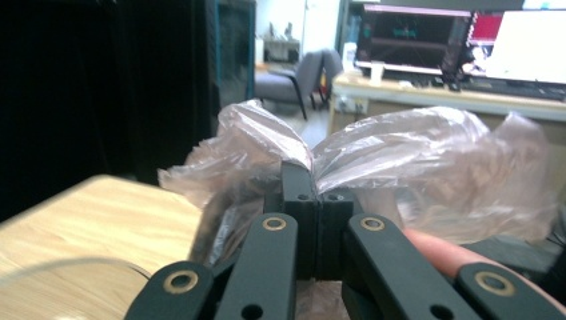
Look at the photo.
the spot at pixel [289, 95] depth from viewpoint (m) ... 3.20
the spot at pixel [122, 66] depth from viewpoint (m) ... 1.28
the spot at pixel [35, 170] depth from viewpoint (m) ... 1.14
